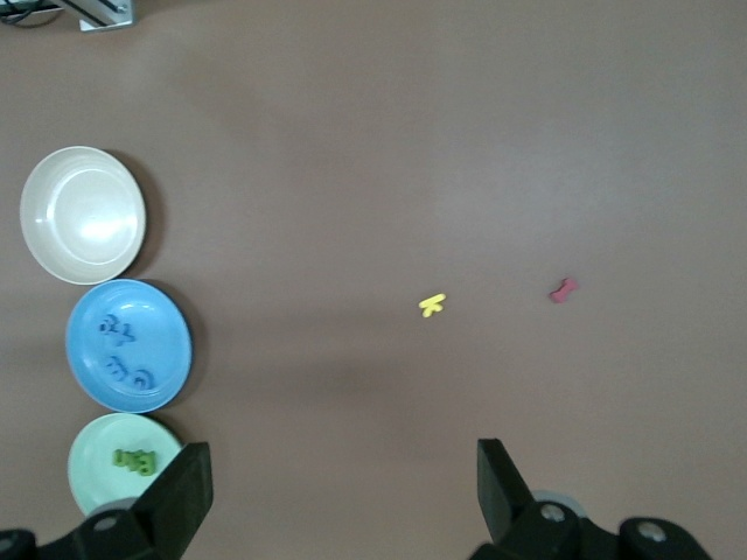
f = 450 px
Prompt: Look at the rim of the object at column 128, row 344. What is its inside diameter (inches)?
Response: 7 in

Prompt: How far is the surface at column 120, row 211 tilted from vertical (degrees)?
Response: 88°

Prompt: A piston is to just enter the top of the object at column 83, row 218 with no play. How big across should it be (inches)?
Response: 7 in

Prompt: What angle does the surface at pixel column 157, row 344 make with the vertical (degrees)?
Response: 89°

